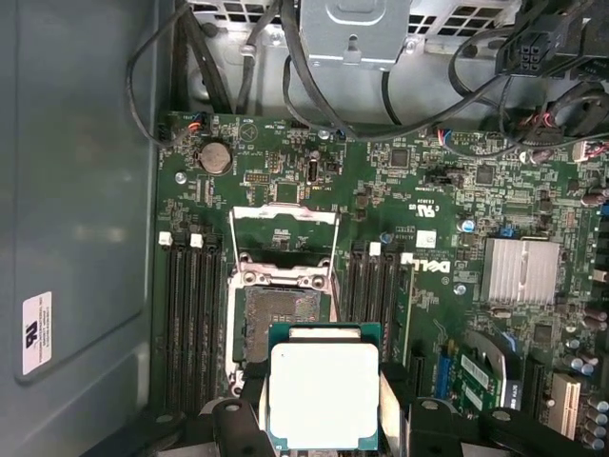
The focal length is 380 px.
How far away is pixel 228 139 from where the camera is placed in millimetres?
255

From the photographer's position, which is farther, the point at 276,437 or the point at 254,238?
the point at 254,238

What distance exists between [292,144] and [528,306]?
0.20 metres

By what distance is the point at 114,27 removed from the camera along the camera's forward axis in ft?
0.64

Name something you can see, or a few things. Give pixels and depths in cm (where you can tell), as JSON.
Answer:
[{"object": "green motherboard", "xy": [428, 189], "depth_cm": 25.6}, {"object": "cpu", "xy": [324, 394], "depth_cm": 14.1}, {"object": "open socket", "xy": [276, 316]}]

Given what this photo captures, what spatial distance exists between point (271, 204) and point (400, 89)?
13.5 cm

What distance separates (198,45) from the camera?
0.835ft

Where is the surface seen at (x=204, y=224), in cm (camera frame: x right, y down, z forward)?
(-6.9, -0.6, 25.9)

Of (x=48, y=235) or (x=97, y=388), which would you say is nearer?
(x=48, y=235)

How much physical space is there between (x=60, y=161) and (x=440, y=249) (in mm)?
225

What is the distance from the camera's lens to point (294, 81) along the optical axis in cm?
26.6

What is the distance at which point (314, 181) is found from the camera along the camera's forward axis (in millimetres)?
255

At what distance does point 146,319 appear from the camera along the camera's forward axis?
0.26 m

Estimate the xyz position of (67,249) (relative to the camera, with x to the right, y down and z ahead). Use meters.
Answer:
(-0.107, 0.008, 0.169)

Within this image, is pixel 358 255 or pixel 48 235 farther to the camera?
pixel 358 255

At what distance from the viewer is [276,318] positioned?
0.26m

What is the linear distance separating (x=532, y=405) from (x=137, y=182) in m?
0.31

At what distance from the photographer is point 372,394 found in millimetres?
142
